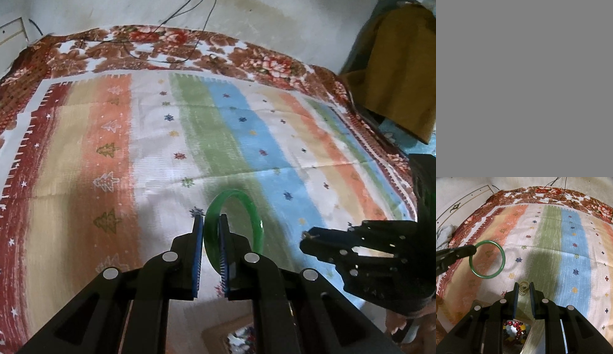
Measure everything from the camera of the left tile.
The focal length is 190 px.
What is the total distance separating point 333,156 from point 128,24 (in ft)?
3.466

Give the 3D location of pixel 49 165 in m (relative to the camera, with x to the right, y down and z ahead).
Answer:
(-0.293, -0.019, 0.235)

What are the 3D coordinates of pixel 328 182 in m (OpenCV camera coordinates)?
(0.284, 0.014, 0.434)

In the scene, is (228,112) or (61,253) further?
(228,112)

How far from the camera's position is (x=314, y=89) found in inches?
36.35

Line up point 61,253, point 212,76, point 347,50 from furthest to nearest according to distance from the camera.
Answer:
point 347,50
point 212,76
point 61,253

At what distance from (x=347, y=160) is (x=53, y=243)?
31.23 inches

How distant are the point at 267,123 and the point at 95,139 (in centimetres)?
43.0

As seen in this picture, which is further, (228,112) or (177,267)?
(228,112)

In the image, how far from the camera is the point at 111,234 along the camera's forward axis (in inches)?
8.57

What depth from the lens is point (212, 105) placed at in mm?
479

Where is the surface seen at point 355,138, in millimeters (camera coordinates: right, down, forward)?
(688, -189, 753)

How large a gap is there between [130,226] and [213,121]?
1.006 feet

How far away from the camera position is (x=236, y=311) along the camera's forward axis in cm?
20.3

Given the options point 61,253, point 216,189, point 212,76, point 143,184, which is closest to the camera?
point 61,253

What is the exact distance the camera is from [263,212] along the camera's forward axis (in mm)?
320

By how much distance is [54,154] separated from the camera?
0.251m

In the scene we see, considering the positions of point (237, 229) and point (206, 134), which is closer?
point (237, 229)

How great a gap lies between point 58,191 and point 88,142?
0.114 meters

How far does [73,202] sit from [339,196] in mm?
557

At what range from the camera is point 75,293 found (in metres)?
0.148

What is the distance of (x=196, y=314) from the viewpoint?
18.7 centimetres

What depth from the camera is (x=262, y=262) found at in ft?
0.240
